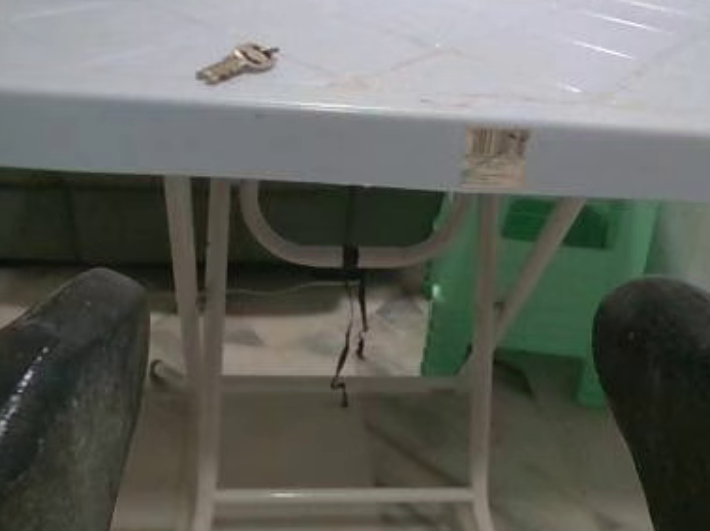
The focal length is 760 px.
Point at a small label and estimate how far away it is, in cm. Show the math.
Location: (493, 167)
Opposite edges: (465, 156), (525, 161)
Span in pixels = √((525 - 465)² + (161 - 156)²) = 60 px
True span ≈ 3.1 cm
Depth = focal length · true span / span in pixels = 760 · 3.1 / 60 = 39.3 cm
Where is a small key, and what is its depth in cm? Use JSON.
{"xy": [246, 57], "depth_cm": 41.8}
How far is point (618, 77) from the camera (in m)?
0.444
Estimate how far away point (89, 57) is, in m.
0.407
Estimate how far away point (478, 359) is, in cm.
89.7
